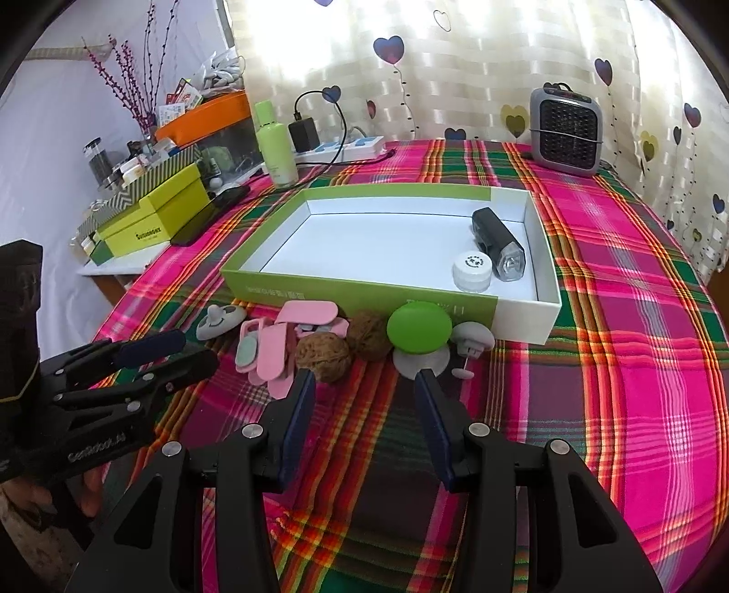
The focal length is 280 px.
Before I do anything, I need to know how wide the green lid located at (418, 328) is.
3.3 cm

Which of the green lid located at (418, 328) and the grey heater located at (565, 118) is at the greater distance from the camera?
The grey heater

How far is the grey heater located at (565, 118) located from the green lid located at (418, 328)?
39.0 cm

